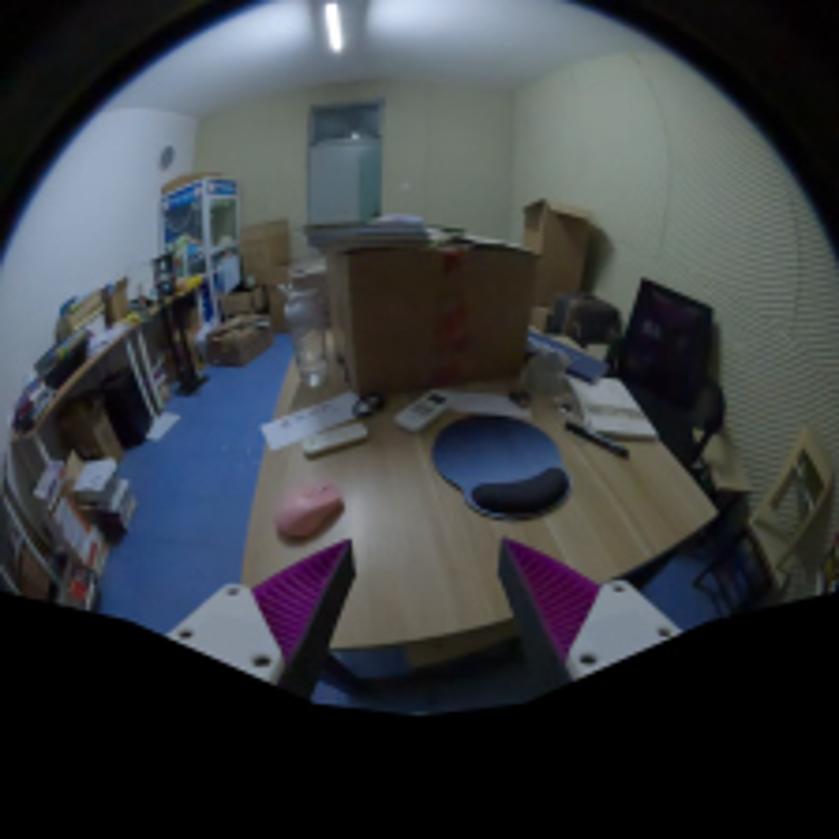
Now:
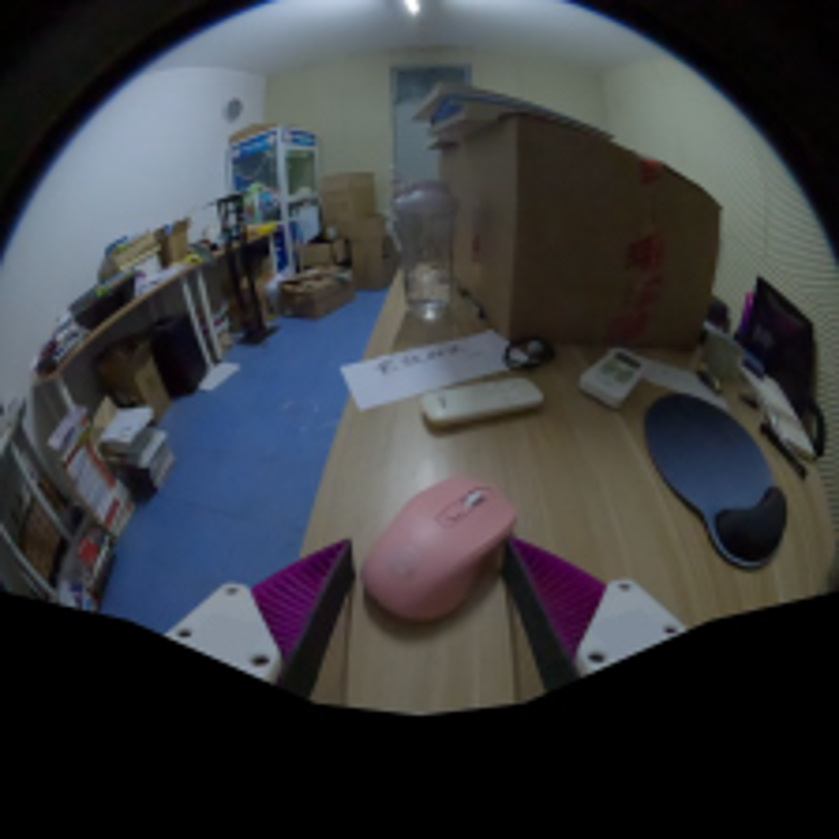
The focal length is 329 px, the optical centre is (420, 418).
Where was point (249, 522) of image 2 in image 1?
[207, 549]
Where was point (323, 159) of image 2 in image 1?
[244, 206]
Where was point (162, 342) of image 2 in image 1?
[113, 397]
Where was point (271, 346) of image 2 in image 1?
[204, 395]
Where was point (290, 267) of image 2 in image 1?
[215, 318]
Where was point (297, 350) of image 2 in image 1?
[227, 397]
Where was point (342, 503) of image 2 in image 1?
[264, 496]
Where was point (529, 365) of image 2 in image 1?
[367, 412]
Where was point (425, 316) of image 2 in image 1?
[311, 383]
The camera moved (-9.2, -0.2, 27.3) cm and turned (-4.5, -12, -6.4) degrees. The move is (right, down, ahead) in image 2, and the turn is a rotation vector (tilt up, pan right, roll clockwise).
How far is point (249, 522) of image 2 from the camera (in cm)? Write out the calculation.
Same point in image 1: (207, 549)
Lens distortion: too large to triangulate
Estimated depth ≈ 102.3 cm
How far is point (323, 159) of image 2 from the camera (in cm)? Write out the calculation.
Same point in image 1: (244, 206)
Lens distortion: too large to triangulate
Estimated depth ≈ 264.0 cm
